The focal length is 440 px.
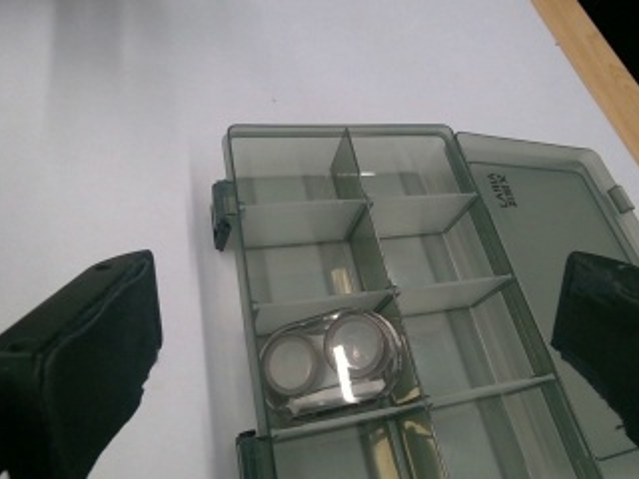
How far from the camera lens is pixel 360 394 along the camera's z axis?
6.84 inches

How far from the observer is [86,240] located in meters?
0.22

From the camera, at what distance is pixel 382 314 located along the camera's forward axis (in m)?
0.20

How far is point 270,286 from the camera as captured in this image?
0.741ft

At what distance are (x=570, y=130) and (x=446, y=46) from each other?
12.1 cm

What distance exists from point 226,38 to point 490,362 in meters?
0.28

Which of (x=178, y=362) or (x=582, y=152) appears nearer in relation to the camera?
(x=178, y=362)

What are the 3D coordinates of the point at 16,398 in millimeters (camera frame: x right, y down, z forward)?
(-39, 21, 56)

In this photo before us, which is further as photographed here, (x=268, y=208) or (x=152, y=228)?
(x=152, y=228)

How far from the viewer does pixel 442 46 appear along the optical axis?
36.4 centimetres

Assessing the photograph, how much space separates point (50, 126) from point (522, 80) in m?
0.35

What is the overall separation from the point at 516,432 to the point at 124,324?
21.1 centimetres

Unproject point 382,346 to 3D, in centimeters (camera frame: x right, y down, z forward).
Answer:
(2.6, 4.4, 17.7)

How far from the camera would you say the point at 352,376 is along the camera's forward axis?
17.7cm

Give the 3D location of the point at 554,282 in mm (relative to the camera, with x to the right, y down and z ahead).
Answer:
(140, 26, 257)

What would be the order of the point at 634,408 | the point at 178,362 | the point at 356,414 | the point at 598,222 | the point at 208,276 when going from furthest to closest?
the point at 598,222
the point at 208,276
the point at 178,362
the point at 356,414
the point at 634,408

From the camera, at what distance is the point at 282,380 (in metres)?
0.18

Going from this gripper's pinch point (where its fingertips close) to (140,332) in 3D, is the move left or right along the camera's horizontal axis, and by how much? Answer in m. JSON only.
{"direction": "left", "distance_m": 0.042}

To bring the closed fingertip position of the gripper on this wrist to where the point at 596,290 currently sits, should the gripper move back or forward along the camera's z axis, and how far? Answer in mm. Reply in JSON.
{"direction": "back", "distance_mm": 35}

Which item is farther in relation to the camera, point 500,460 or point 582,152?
point 582,152

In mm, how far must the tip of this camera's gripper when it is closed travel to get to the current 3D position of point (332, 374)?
83

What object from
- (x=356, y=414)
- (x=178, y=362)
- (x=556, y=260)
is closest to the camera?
(x=356, y=414)

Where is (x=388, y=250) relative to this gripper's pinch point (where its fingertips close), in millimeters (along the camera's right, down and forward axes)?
(31, 0, 140)

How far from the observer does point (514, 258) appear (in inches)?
9.88

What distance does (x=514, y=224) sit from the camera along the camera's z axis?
261 mm

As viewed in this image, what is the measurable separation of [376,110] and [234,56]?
108 mm

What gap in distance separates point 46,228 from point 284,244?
121mm
